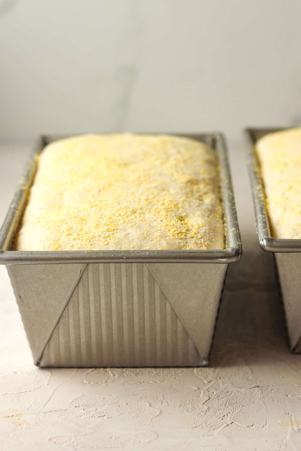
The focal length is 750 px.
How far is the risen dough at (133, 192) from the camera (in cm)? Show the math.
Opposite edges: (23, 213), (223, 210)
True span ≈ 11.9 cm
Span in pixels = √((223 − 23)² + (213 − 210)²) = 200 px
Depth = focal length × true span / span in pixels = 750 × 11.9 / 200 = 44.6 cm
